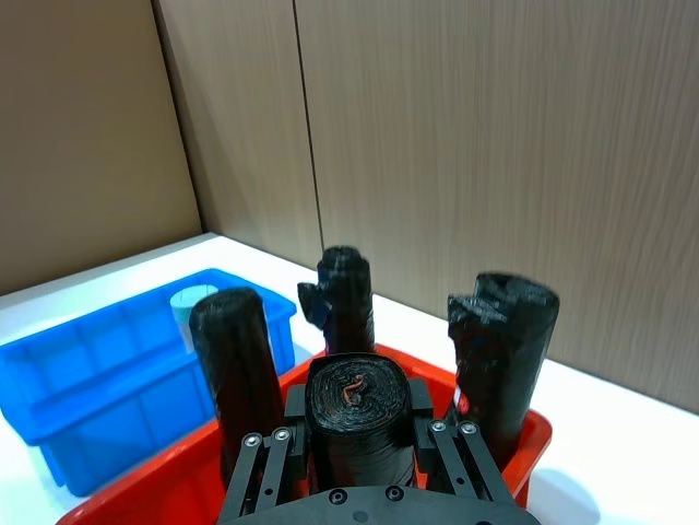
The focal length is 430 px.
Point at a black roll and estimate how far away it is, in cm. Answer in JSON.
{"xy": [357, 394], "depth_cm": 14.5}
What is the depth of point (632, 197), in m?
0.34
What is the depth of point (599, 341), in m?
0.40
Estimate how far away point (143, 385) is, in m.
0.34
